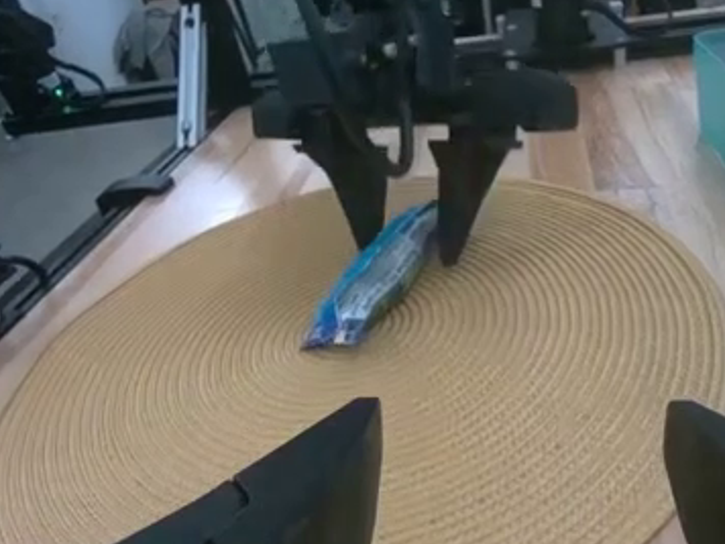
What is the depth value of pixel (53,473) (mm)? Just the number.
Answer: 308
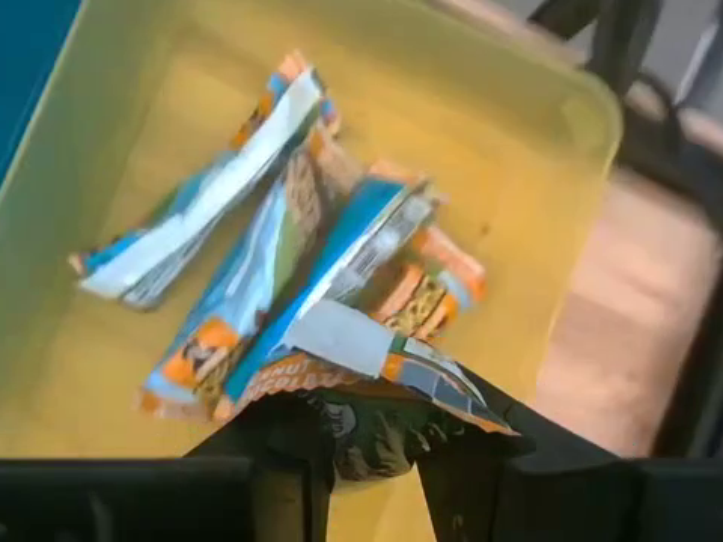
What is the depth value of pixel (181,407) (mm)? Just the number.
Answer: 187
